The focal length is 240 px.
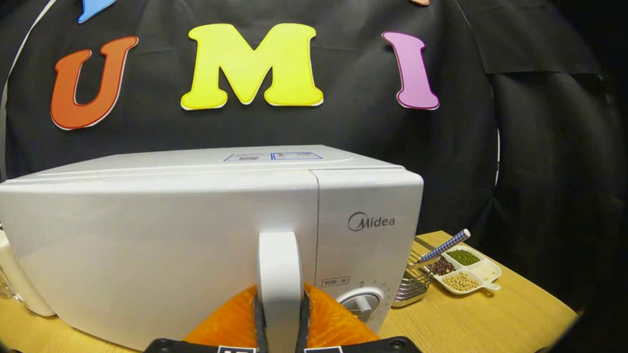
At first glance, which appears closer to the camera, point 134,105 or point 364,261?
point 364,261

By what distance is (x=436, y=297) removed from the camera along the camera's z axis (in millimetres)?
285

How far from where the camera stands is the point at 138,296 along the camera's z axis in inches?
4.37

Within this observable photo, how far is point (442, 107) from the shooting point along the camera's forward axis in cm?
62.1

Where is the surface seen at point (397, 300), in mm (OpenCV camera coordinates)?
(123, 193, 272)

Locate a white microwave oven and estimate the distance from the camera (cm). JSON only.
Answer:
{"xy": [163, 240], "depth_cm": 10.9}

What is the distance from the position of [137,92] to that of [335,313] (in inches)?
23.56

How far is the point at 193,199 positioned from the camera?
0.357 feet

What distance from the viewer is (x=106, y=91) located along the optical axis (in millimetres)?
368

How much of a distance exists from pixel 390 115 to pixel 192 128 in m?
0.486

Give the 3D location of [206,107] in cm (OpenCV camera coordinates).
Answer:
(-23.4, -17.8, 46.5)

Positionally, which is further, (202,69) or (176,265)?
(202,69)

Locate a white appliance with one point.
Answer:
(13,271)

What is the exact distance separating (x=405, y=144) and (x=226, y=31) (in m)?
0.572

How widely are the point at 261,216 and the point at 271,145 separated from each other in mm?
421

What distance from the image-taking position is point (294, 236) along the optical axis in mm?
119

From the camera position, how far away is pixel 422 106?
600 millimetres

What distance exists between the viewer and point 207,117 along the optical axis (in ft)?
1.541
